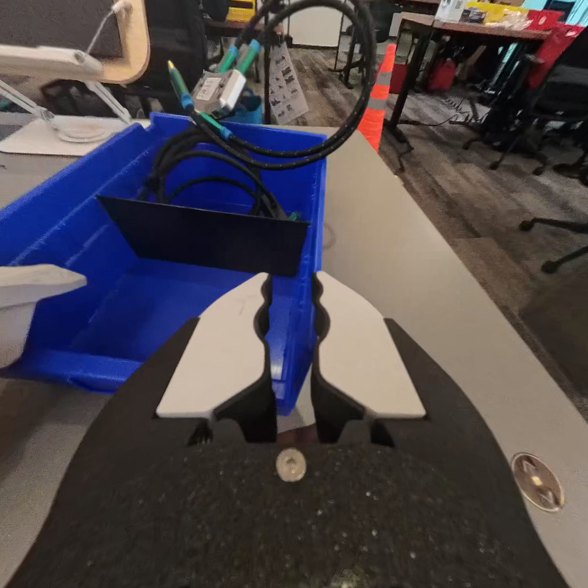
The photo places pixel <105, 15> at a depth of 30.2 centimetres.
Pixel <65, 32> is at a depth of 30.2 centimetres.
Out of pixel <0, 151> and pixel <503, 370>, the one further from the camera is pixel <0, 151>.
Between pixel <246, 360> and pixel <544, 488>, the one that lies farther from the camera is pixel <544, 488>.
The distance separating pixel <65, 32> and pixel <105, 15> is roughly 5.2 centimetres.
The camera is separated from pixel <222, 316> by 9.4 centimetres.
